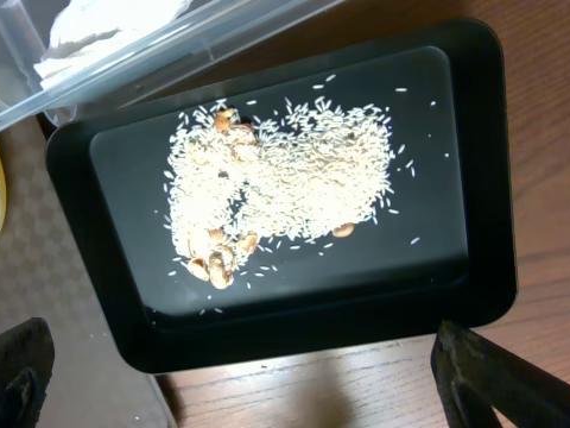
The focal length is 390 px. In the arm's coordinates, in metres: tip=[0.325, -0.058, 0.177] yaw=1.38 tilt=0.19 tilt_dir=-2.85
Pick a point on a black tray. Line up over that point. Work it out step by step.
Black tray: pixel (372, 293)
Spot straight below the gripper: (261, 194)
Offset right in the picture ≈ 0.085 m
Offset up in the picture ≈ -0.075 m
Picture right, in the arm's axes = (cos(yaw), sin(yaw)) = (cos(1.38), sin(1.38)) = (0.190, 0.982)
Picture up, in the arm's axes = (-sin(yaw), cos(yaw)) = (-0.982, 0.190)
Move = offset right × picture right + offset up × picture up = 0.085 × (0.190, 0.982) + (-0.075) × (-0.982, 0.190) = (0.090, 0.069) m
New position = tip + move = (0.325, -0.058) + (0.090, 0.069) = (0.415, 0.011) m
Length of the move = √(0.090² + 0.069²) = 0.113 m
Already lined up (within 0.02 m)? 0.113 ≥ 0.02, so no
